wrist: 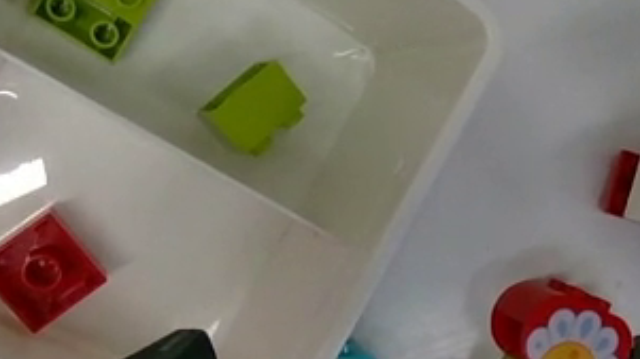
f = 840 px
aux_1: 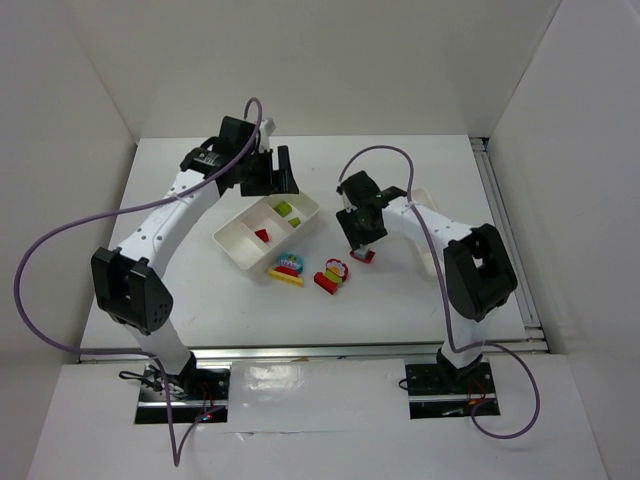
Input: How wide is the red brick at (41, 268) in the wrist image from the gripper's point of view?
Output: I'd put it at 3.3 cm.
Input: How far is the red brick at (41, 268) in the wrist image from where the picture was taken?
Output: About 29.7 cm.
